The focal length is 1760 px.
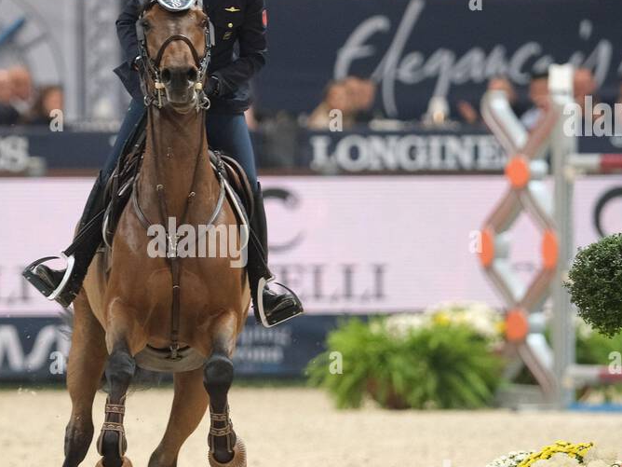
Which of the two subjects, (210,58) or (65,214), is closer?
(210,58)

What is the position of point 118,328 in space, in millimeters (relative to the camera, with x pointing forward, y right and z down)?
(7179, -786, 388)

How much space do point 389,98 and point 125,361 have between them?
10.4 m

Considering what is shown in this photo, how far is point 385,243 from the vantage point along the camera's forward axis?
1593 centimetres

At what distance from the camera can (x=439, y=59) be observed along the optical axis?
56.6 feet

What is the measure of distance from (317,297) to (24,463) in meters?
4.86

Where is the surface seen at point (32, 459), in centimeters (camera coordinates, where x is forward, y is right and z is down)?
(1170, -187, 151)

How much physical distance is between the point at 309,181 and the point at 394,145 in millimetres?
849

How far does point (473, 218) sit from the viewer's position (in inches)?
630

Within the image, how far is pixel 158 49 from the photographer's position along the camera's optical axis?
22.5 feet

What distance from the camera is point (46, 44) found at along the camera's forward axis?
16730 millimetres

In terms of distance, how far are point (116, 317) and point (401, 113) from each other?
10.3m

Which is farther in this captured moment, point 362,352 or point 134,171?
point 362,352

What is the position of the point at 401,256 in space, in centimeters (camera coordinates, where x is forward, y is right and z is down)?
(1594, 81, 21)

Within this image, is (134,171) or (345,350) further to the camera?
(345,350)

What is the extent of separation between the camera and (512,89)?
1726cm

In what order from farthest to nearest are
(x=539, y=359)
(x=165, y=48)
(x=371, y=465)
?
(x=539, y=359) > (x=371, y=465) > (x=165, y=48)

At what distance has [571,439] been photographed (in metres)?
11.8

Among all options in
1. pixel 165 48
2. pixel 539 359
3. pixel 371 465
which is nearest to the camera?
pixel 165 48

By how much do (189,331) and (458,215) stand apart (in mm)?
8919

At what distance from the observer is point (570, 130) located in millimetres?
14074

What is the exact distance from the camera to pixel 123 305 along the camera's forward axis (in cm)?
724

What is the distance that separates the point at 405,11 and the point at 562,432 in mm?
6034
